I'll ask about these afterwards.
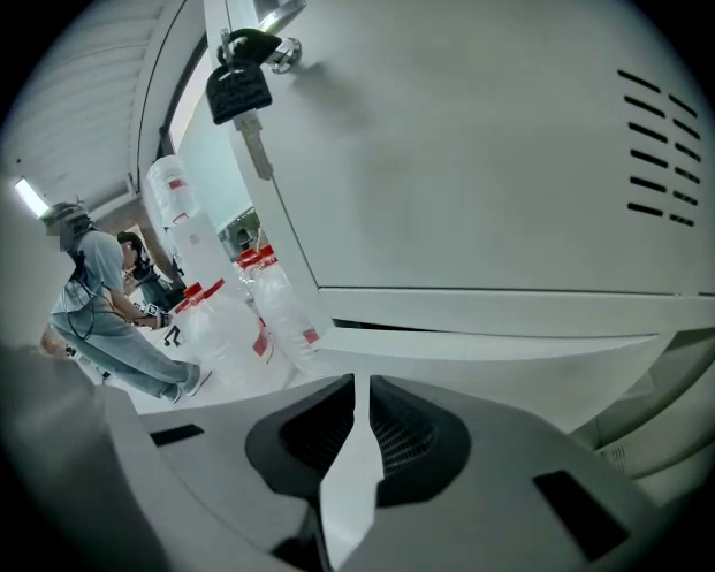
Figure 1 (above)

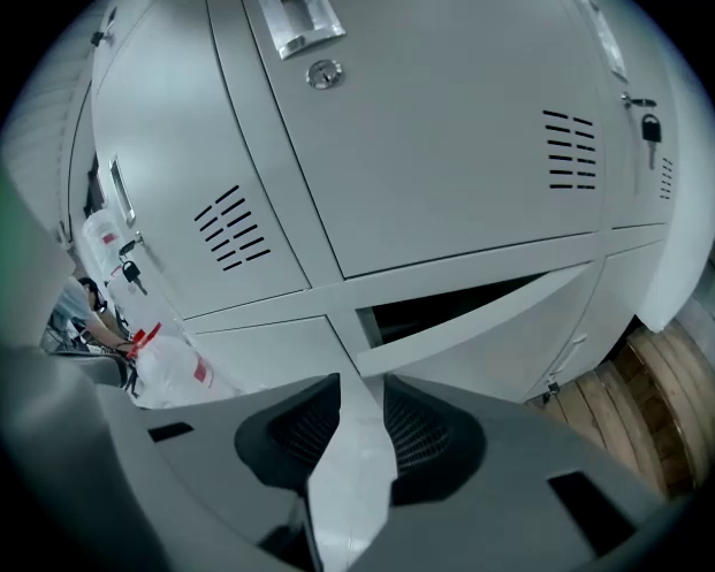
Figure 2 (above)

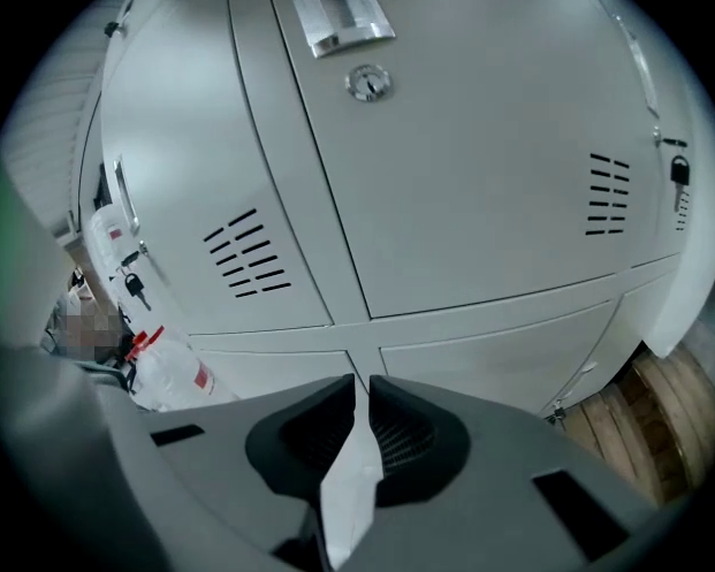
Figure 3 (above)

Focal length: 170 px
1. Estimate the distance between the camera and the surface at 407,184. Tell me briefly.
I'd estimate 0.083 m.
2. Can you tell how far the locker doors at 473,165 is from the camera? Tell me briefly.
0.071 m or so.
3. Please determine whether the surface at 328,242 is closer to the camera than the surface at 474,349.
yes
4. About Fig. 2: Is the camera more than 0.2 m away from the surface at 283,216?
no
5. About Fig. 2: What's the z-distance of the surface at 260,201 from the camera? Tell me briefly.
0.115 m, roughly.
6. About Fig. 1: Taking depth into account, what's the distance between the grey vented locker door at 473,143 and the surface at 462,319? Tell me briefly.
It comes to 0.089 m.
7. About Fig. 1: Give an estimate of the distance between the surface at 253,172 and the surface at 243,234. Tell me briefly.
My estimate is 1.367 m.
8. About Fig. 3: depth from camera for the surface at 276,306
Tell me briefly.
Somewhere near 0.142 m.
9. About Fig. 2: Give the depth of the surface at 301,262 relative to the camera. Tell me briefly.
Close to 0.140 m.
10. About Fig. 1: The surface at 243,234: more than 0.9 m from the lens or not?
yes
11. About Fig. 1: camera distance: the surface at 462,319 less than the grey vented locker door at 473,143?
no
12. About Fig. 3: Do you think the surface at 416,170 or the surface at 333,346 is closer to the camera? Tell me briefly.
the surface at 416,170
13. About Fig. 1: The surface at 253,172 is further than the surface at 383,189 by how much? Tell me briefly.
Something like 0.024 m.
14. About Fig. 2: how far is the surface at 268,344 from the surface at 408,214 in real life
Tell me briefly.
roughly 0.223 m
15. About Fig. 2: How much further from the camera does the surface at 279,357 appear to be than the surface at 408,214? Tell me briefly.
That's about 0.115 m.
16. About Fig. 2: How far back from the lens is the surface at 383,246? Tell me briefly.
It's roughly 0.126 m from the lens.
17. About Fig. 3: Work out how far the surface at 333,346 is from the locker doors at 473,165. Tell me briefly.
Approximately 0.172 m.
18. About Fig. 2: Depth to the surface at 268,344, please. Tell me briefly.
Around 0.212 m.
